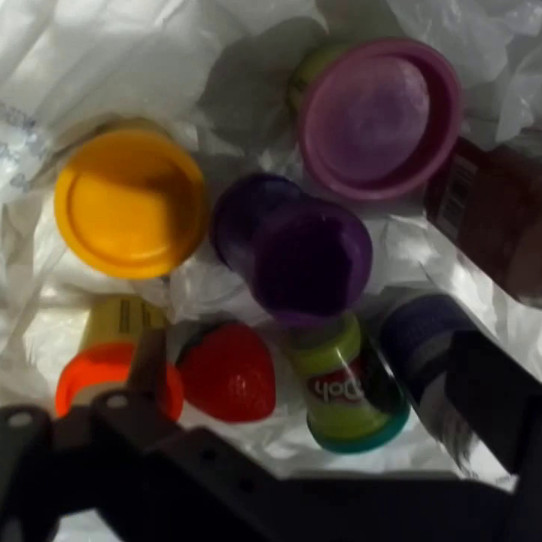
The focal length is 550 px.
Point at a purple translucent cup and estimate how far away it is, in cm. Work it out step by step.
Pixel: (379, 98)
Edge pixels: (298, 130), (461, 110)
Apparent span = sqrt((461 - 298)**2 + (130 - 110)**2) = 164 px
True span ~ 5.1 cm
Distance from the camera = focal length * true span / apparent span = 550 * 5.1 / 164 = 17.1 cm
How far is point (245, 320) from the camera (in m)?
0.264
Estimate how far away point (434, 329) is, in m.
0.243
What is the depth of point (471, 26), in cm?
17.7
